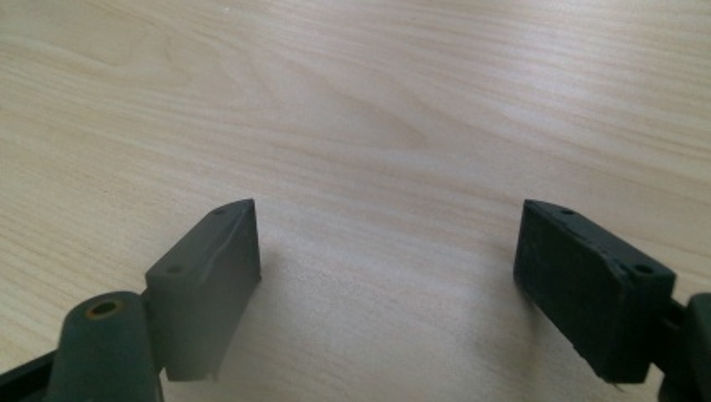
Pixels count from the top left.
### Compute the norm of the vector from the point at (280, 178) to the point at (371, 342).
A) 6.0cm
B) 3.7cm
A)

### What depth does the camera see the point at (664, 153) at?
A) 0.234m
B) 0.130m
B)

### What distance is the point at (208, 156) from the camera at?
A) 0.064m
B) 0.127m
B)

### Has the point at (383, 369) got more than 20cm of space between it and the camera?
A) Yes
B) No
B)

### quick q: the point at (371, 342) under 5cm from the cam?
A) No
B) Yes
A)

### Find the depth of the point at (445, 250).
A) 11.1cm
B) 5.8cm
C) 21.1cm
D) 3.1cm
A)

